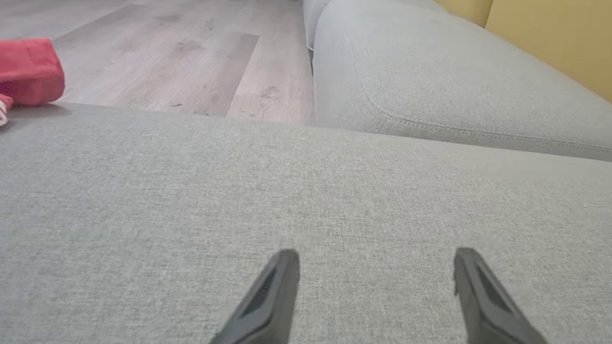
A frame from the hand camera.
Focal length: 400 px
> Please identify which of the spot at column 176, row 2 and the spot at column 46, row 68 is nearest the camera.
The spot at column 46, row 68
> Check which of the spot at column 221, row 70 and the spot at column 325, row 6 is farther from the camera.
The spot at column 221, row 70
> Which is the closer of the two, the spot at column 513, row 247 or the spot at column 117, row 34?
The spot at column 513, row 247
> What is the depth value of the spot at column 185, row 191?
About 0.24 m
> If you stretched a string from the spot at column 117, row 34 straight to the spot at column 325, row 6, how long would it be?
About 0.99 m
